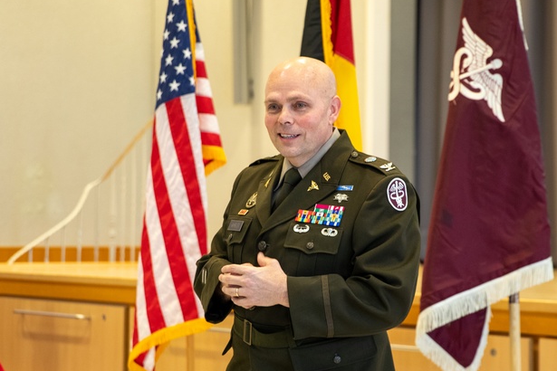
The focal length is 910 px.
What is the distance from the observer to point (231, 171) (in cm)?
595

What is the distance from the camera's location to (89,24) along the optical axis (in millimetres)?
6200

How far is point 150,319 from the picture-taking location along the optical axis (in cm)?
291

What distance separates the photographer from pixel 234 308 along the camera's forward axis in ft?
5.99

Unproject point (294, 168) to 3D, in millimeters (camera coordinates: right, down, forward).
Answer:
(33, -34, 1841)

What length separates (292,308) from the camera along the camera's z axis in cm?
161

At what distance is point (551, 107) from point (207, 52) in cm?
227

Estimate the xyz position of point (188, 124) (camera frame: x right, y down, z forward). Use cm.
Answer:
(-29, -20, 299)

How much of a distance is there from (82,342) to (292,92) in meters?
2.11

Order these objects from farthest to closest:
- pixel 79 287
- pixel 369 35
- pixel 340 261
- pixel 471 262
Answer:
pixel 369 35, pixel 79 287, pixel 471 262, pixel 340 261

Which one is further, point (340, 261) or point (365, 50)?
point (365, 50)

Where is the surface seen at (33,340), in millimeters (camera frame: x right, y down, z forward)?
(-994, 630, 3712)

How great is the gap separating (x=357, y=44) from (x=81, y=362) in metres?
2.60

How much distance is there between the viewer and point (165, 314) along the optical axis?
2887mm

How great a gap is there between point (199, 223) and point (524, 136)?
3.66 ft

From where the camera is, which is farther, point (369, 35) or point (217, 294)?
point (369, 35)

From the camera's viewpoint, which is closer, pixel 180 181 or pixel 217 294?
pixel 217 294

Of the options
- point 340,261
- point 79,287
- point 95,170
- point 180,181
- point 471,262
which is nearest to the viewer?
point 340,261

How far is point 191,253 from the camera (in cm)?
292

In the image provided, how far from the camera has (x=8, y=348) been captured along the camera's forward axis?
3.78 metres

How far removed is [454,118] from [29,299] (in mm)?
2135

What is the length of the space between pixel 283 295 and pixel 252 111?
4288mm

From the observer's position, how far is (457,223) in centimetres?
229
